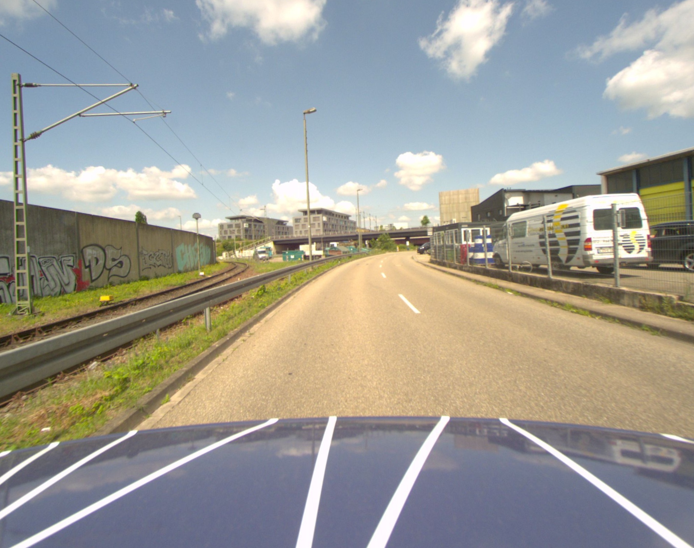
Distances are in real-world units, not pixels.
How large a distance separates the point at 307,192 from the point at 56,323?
13592 millimetres

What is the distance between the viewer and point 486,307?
29.7ft

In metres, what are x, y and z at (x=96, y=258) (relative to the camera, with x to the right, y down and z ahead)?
(-13.48, -0.86, 17.30)

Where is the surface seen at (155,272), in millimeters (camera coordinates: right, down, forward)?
(-14329, -166, 24301)

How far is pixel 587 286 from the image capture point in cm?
965

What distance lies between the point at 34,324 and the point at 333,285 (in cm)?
1019

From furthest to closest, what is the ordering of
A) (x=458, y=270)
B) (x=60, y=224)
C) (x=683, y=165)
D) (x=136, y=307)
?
(x=683, y=165) > (x=458, y=270) > (x=60, y=224) > (x=136, y=307)

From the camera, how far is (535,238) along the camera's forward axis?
1262cm

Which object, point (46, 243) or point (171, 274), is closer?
point (46, 243)

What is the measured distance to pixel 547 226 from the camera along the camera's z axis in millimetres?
10079

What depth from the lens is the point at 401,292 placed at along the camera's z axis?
1209 cm

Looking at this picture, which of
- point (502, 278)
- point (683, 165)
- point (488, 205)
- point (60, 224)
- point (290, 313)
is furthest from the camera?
point (488, 205)

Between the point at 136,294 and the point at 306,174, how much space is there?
37.2ft

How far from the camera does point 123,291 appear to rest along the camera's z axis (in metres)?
16.2

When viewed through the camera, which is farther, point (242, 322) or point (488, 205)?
point (488, 205)

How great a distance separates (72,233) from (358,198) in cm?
3829

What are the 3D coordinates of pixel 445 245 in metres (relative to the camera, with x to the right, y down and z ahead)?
(6.50, -1.97, 22.39)

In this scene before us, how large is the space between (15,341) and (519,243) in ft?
52.3

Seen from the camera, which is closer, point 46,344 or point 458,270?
point 46,344

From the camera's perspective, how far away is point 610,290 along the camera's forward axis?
29.0 feet

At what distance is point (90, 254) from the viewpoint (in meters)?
16.7

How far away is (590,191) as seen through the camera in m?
39.3

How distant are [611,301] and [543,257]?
4.69 m
